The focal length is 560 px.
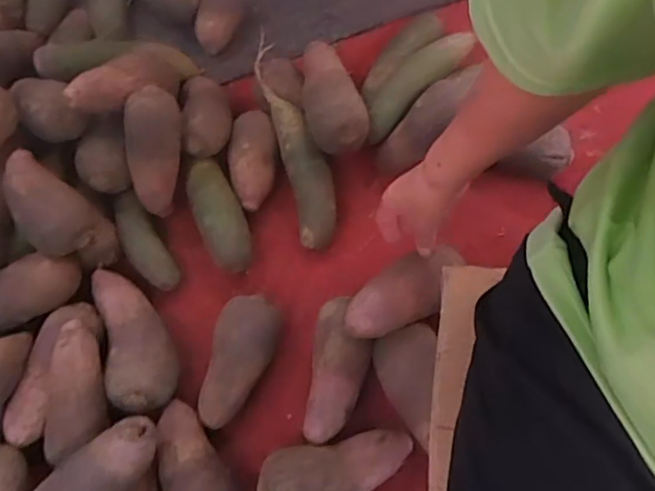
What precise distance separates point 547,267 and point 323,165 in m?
0.410

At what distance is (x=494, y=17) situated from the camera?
28.1cm

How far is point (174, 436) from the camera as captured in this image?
617mm

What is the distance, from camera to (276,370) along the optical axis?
69.7 cm

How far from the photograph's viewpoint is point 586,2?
0.213 meters

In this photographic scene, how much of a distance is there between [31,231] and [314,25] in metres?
0.501

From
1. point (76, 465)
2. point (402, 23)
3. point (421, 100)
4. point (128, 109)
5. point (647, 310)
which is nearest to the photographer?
point (647, 310)

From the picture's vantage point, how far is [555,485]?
1.605 ft

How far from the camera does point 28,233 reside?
0.649 meters

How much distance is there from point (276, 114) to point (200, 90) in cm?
11.1

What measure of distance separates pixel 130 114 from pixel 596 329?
20.67 inches

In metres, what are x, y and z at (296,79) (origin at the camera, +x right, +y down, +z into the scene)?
(-0.042, -0.226, 0.763)

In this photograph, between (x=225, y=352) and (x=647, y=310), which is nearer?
(x=647, y=310)

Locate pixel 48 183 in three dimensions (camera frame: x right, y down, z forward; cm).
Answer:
(-32.0, -7.1, 64.3)

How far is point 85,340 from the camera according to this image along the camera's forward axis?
61.7cm

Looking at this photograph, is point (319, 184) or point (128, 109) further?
point (319, 184)

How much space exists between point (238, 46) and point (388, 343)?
20.49 inches

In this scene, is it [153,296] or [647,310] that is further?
[153,296]

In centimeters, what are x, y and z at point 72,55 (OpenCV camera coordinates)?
(-32.7, -24.3, 71.9)

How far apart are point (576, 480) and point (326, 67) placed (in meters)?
0.532

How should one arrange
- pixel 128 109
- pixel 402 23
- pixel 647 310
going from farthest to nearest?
pixel 402 23 → pixel 128 109 → pixel 647 310

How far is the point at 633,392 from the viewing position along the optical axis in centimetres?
26.5

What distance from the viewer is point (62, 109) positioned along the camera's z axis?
0.657 m
